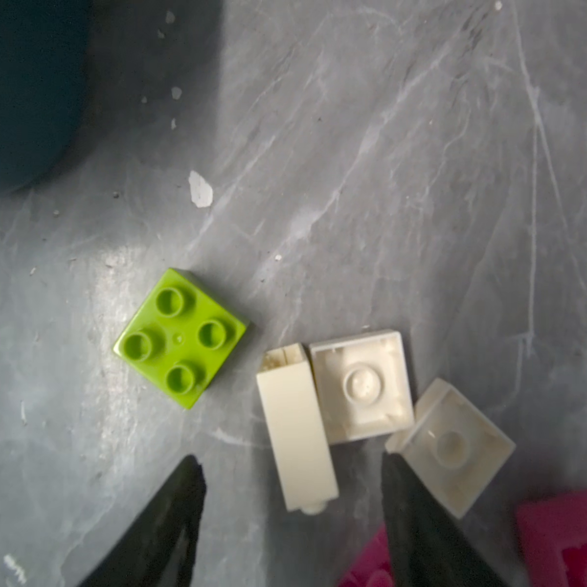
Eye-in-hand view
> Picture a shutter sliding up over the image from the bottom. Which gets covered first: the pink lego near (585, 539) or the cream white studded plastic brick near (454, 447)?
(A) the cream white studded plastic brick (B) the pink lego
(B)
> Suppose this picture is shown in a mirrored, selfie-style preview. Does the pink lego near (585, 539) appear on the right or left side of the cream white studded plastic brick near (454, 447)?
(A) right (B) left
(B)
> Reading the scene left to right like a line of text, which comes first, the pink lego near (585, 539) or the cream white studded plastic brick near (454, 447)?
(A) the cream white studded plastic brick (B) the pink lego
(A)
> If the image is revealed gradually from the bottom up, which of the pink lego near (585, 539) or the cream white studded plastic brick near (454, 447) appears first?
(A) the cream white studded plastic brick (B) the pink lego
(B)
